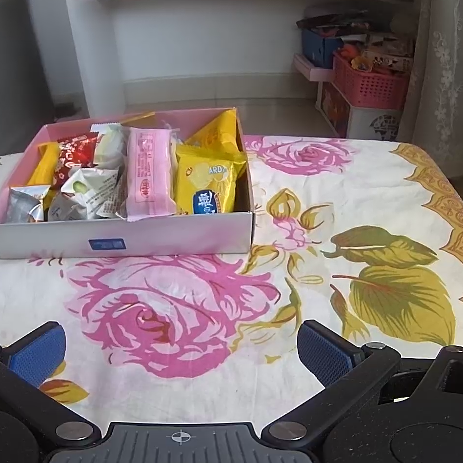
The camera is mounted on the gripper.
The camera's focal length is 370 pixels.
Looking through the back of a transparency of this image, is the yellow biscuit packet @ <218, 136> on the right or left of the long pink packet @ <147, 145>?
Left.

To keep a tool well away from the yellow biscuit packet @ <218, 136>, on which side of the long pink packet @ <147, 145> should it wait, left or right in the image?
Left.

